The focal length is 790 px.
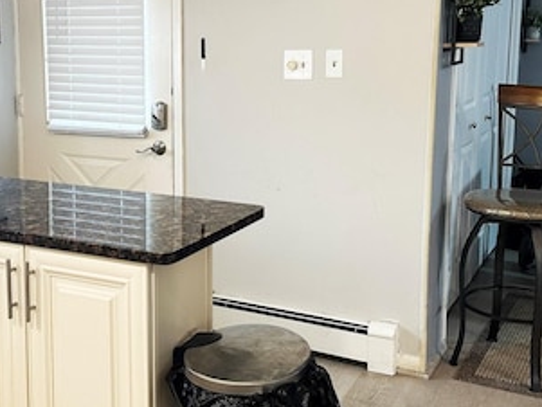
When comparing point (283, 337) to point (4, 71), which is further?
point (4, 71)

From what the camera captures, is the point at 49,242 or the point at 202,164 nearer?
the point at 49,242

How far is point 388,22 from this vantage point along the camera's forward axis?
3.32 metres

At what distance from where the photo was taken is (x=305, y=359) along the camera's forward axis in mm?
2021

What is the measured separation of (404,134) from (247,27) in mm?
850

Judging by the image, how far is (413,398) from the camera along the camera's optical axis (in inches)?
132

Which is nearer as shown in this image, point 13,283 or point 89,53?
point 13,283

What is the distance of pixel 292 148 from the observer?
3.61 meters

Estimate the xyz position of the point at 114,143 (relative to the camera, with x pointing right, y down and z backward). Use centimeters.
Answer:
(-81, -31, -397)

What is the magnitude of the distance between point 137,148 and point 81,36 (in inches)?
25.6

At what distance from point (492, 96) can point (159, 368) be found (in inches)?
131

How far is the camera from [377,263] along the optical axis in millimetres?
3546

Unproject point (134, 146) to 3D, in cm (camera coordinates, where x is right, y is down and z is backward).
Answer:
(-70, -29, -393)

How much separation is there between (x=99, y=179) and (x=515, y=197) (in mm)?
1989

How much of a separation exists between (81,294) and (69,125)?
7.17 ft

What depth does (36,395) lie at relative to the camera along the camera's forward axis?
216 cm

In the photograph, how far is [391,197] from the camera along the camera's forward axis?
11.4ft

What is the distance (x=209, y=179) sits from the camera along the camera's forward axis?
380 cm

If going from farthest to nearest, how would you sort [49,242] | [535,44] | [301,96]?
[535,44] > [301,96] > [49,242]

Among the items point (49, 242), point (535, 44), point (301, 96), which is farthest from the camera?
point (535, 44)

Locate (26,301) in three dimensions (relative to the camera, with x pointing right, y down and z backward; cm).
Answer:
(-67, 27, -210)

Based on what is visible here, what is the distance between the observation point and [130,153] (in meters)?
3.95

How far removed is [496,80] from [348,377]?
2240 mm
